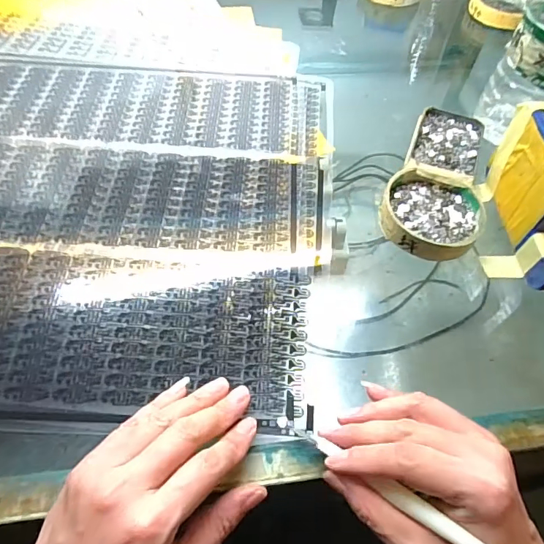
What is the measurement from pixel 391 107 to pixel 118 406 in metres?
0.65

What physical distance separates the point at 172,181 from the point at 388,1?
1.347 feet

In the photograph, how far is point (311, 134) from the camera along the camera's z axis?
1.338 feet

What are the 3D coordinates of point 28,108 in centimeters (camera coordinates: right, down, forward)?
(-22.2, -14.9, 41.4)

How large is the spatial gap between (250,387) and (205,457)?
0.191ft

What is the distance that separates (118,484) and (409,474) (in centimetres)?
14.2

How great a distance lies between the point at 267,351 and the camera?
1.011 feet

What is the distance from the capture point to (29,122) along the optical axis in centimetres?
40.3

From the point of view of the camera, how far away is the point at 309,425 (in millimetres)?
286

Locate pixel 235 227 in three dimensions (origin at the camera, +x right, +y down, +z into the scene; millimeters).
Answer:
(-28, -34, 346)

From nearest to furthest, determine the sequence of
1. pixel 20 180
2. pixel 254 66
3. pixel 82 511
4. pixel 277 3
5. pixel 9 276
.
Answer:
pixel 82 511
pixel 9 276
pixel 20 180
pixel 254 66
pixel 277 3

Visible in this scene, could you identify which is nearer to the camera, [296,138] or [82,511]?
[82,511]

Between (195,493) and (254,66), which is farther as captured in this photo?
(254,66)

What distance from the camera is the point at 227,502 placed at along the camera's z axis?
258mm

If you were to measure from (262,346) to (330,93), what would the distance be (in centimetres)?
27.3

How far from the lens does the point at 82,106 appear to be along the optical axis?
42.0cm

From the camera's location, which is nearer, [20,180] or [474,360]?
[20,180]

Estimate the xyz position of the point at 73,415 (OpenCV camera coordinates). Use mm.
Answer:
(-120, 87, 285)

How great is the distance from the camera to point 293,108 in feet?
1.40

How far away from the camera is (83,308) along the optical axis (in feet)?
1.02

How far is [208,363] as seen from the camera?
30.2 centimetres

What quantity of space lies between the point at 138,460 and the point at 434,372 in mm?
357

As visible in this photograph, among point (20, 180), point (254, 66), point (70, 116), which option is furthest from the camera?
point (254, 66)
